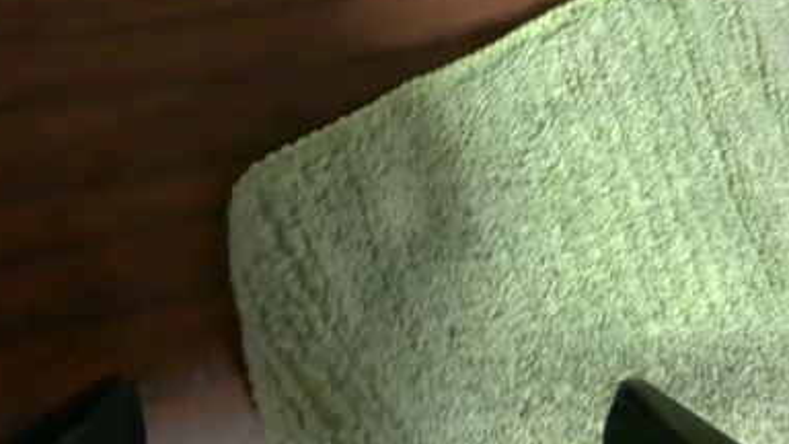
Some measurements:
### Side offset from my fingertips to the green cloth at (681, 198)? A rough figure will do.
77 mm to the right.

### Would the gripper still be short of the green cloth after advancing 100 mm in the direction it points? Return a boolean.
False

